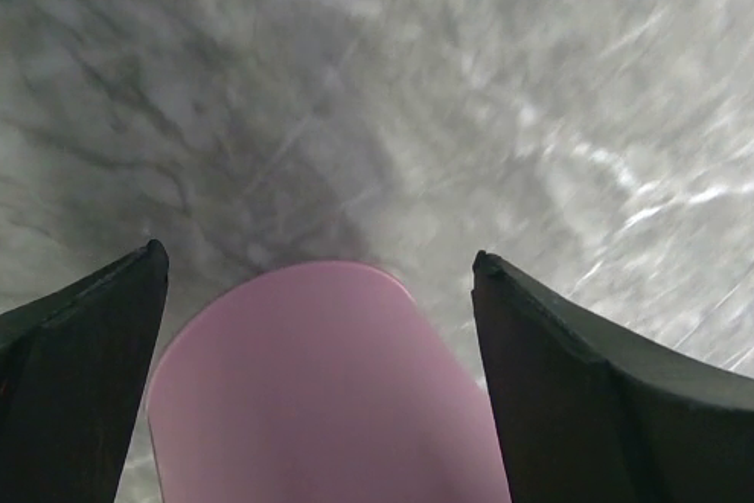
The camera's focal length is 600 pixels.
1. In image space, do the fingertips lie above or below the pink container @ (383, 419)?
above
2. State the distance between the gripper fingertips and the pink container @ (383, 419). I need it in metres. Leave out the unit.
0.044
